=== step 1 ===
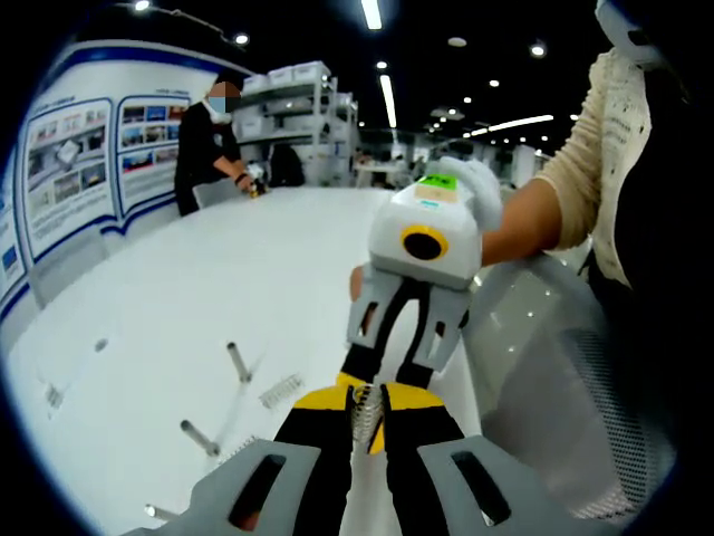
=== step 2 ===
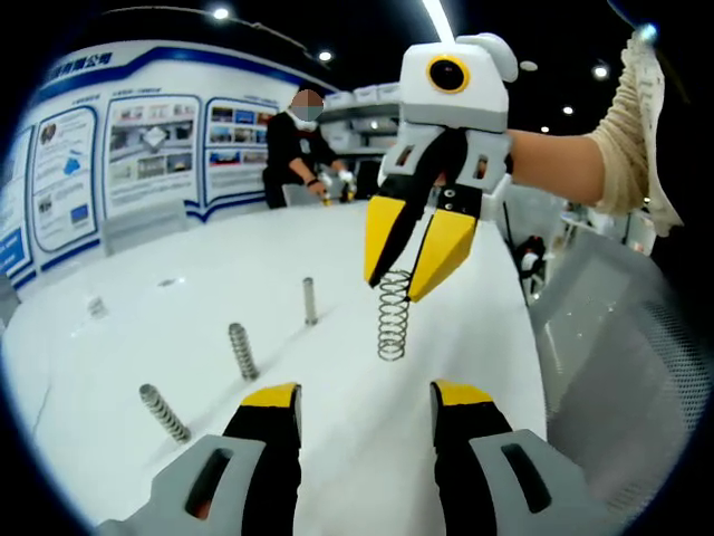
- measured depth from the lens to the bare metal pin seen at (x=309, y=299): 0.26 m
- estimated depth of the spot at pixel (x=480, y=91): 0.10 m
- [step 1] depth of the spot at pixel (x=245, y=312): 0.35 m
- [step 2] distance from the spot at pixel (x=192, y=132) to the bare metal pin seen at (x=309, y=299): 2.24 m
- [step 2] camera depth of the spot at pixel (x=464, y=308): 0.32 m
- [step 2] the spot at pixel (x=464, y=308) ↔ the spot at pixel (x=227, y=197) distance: 2.38 m
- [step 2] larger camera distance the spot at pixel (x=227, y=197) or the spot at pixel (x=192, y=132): The spot at pixel (x=227, y=197)
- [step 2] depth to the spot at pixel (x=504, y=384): 0.18 m
